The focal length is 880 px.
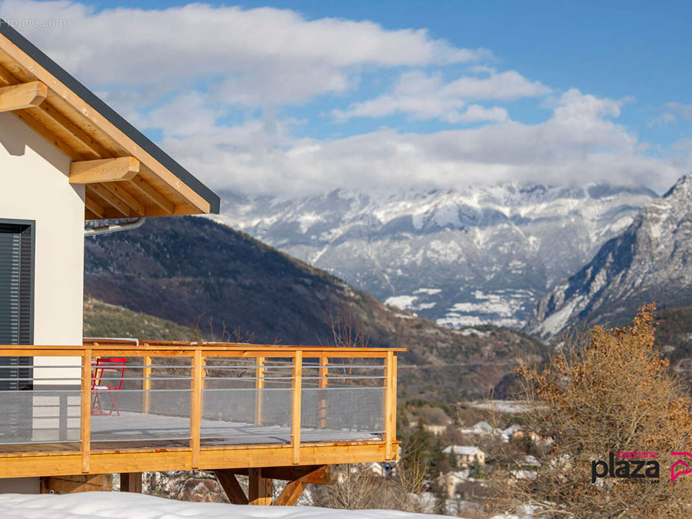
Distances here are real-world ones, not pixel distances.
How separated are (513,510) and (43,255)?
73.7 feet

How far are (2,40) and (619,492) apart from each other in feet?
80.7

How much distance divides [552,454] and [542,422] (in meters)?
1.38

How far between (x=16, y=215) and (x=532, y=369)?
26854 mm

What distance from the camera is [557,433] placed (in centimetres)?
3257

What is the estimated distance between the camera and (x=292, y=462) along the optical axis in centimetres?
937

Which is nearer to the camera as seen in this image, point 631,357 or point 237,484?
point 237,484

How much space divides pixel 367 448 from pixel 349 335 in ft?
34.0

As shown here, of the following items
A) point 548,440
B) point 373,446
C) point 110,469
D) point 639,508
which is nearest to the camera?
point 110,469

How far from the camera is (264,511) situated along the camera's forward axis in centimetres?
769

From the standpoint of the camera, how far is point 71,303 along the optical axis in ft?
33.2

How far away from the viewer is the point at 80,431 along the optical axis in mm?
8371

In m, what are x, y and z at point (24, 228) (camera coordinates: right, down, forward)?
(-3.63, -0.36, 9.96)

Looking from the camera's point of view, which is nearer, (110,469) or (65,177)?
(110,469)

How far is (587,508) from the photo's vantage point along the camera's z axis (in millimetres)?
28632

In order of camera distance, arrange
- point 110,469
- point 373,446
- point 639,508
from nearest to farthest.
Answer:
1. point 110,469
2. point 373,446
3. point 639,508

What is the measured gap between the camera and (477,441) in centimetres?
3318

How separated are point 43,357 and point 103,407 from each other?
107 centimetres

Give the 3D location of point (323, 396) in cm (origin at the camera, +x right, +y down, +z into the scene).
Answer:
(-24, 148, 958)

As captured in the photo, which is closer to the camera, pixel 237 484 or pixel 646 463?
pixel 237 484

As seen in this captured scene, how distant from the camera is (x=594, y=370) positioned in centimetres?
3283

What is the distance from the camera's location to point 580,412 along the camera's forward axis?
105 feet

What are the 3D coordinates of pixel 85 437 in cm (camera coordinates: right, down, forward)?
(-245, 167, 826)
